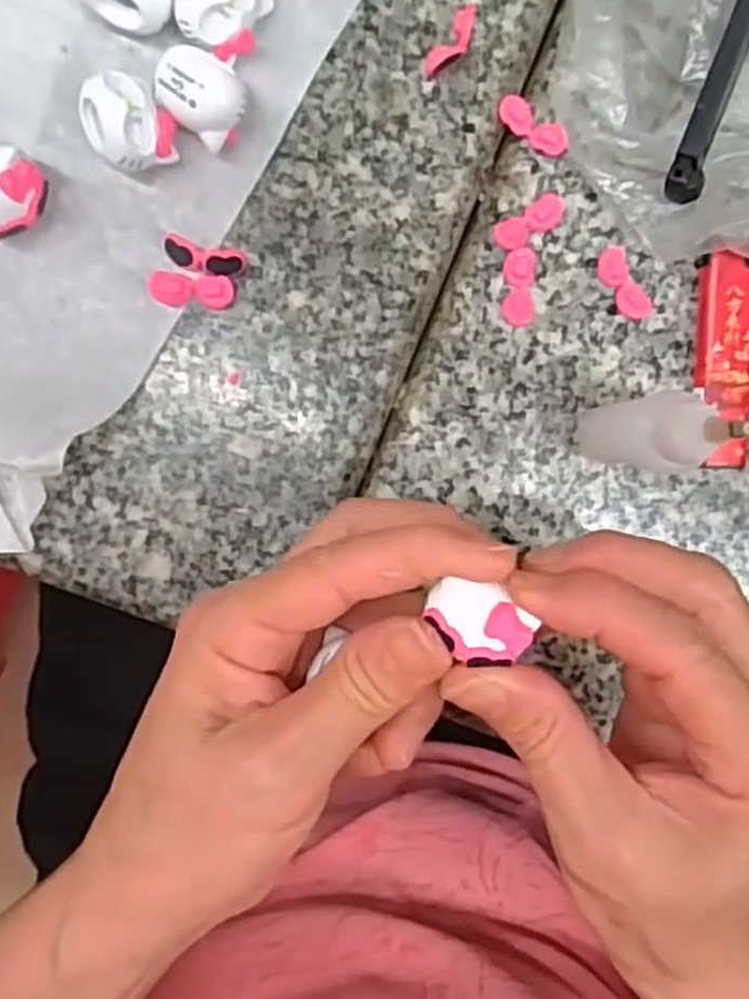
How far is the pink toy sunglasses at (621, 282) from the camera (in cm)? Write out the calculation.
Edges: (605, 248), (641, 319)
Actual span ≈ 2.6 cm
Apparent span = √((641 - 605)² + (319 - 248)²) = 80 px
Focal length ≈ 850 px
Depth = focal length × actual span / apparent span = 850 × 2.6 / 80 = 27.6 cm
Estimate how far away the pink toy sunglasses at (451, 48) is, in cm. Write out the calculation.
Edges: (476, 5), (426, 80)
Actual span ≈ 2.8 cm
Apparent span = √((476 - 426)² + (80 - 5)²) = 90 px
Depth = focal length × actual span / apparent span = 850 × 2.8 / 90 = 26.4 cm
